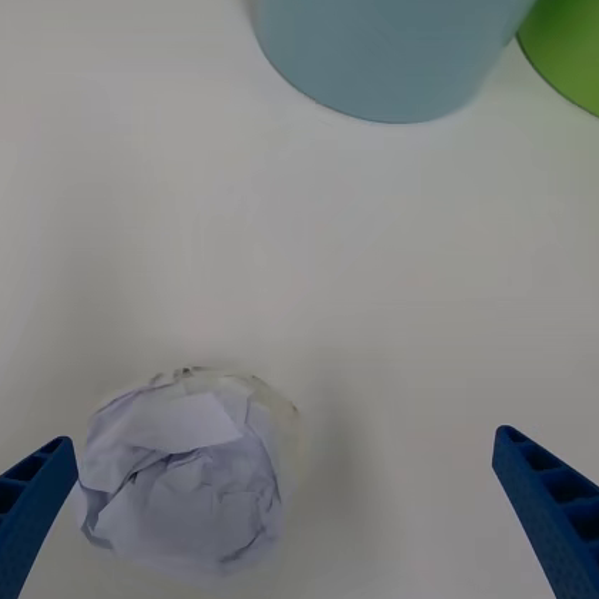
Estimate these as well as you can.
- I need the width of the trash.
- 2.5 in
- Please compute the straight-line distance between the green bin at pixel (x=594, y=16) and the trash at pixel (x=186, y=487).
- 13.0 in
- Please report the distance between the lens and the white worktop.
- 10.6 in
